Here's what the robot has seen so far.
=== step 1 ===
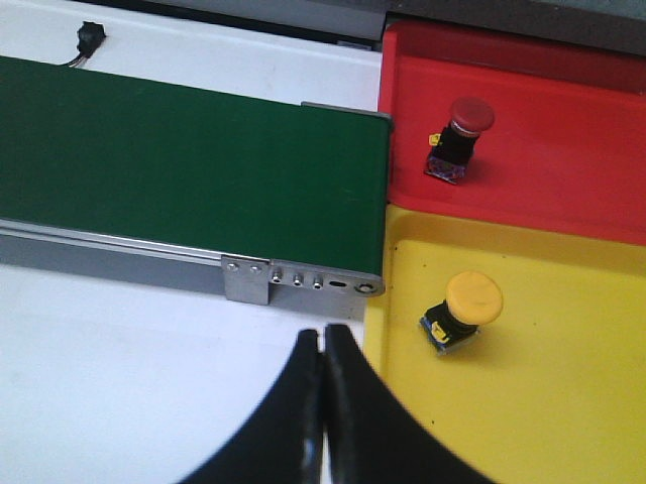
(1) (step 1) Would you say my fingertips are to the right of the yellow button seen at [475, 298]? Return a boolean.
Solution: False
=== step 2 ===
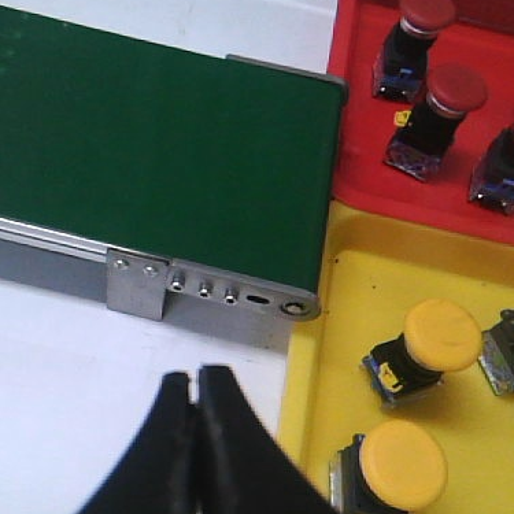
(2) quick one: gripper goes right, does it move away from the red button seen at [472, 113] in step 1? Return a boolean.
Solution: False
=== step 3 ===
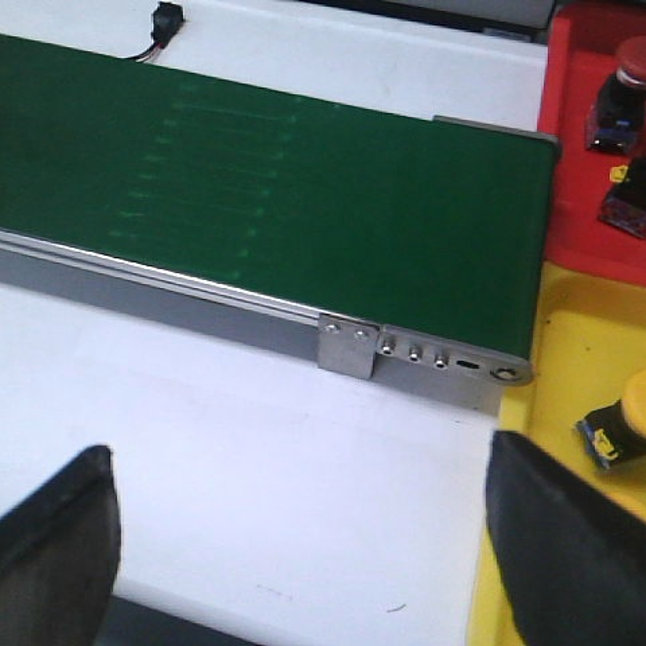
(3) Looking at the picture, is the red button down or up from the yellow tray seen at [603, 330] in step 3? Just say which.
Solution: Up
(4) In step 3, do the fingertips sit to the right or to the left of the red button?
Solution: Left
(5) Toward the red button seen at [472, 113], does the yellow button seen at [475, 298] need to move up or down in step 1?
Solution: Up
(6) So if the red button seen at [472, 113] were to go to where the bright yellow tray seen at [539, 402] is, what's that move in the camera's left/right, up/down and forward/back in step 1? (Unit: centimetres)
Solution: 3.5 cm to the right, 22.4 cm down, 4.5 cm back
